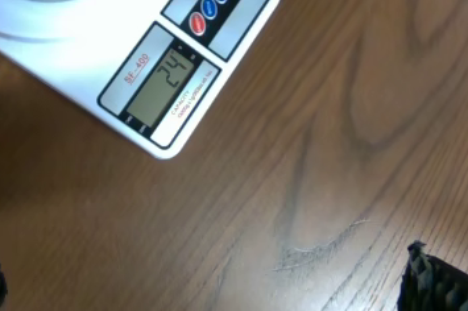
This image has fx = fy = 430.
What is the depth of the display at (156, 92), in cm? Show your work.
True size ≈ 5.0 cm
Edges: (138, 118), (182, 57)
Size in pixels = √((182 - 138)² + (118 - 57)²) = 75 px
Depth = focal length · true size / size in pixels = 430 · 5.0 / 75 = 28.7 cm
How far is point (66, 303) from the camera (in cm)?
26.6
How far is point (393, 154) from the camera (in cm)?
31.4
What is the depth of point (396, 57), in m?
0.329
